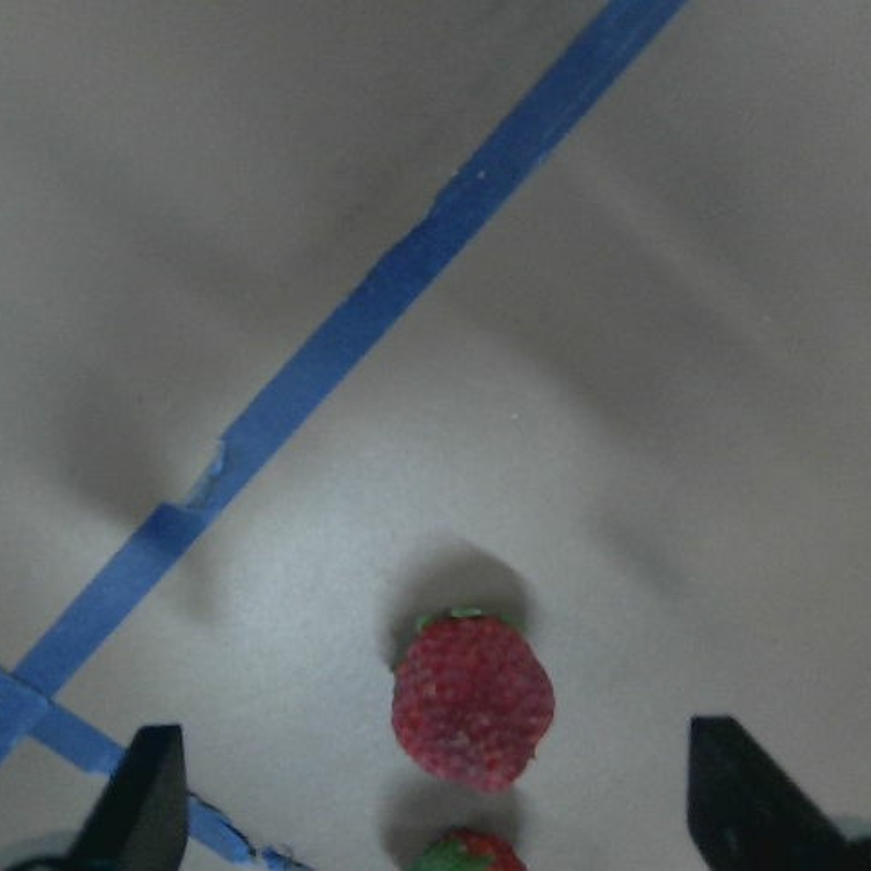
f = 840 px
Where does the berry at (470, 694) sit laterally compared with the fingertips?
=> 0.6 cm to the right
